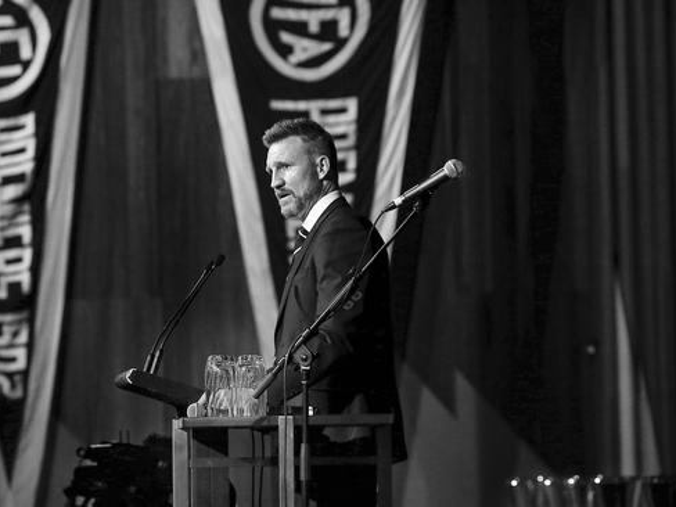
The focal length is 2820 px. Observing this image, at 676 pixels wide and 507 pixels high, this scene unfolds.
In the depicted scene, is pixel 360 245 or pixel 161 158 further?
pixel 161 158

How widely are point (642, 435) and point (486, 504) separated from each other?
0.76 metres

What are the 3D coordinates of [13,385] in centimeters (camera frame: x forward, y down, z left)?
(1251, 59, 144)

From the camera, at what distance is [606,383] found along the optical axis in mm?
12629

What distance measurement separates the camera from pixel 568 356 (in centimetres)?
1266

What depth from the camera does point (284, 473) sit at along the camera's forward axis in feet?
22.2

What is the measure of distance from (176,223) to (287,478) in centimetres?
611

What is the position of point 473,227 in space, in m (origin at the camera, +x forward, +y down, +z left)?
(12.72, -0.12, -0.61)

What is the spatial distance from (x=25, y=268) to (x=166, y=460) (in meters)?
1.17

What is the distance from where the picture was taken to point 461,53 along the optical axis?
42.0 feet

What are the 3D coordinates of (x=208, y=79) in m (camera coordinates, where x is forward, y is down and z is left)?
(12.78, -0.79, 0.59)

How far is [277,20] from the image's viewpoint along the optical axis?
41.7 ft

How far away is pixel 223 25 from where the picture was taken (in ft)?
41.9

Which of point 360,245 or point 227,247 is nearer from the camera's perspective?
point 360,245

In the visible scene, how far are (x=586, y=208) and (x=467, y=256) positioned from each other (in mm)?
589

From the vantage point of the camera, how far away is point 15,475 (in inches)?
490

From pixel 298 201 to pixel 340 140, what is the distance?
4652 millimetres

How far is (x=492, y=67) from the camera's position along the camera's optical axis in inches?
504

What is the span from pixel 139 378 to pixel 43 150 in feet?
18.6

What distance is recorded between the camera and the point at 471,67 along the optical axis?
42.0 feet
